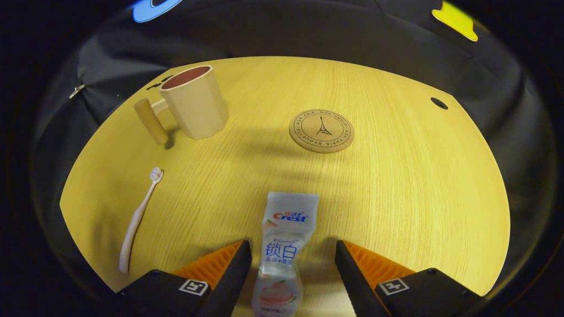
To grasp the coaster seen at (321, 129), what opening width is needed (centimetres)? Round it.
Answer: roughly 9 cm
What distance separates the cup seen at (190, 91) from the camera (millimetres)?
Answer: roughly 168 mm
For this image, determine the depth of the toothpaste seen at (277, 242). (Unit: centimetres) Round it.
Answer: roughly 15 cm
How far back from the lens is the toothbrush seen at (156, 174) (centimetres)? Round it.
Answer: roughly 19 cm
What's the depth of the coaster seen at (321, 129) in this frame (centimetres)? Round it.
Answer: roughly 25 cm
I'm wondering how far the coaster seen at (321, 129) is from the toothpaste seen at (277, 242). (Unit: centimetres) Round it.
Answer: roughly 18 cm
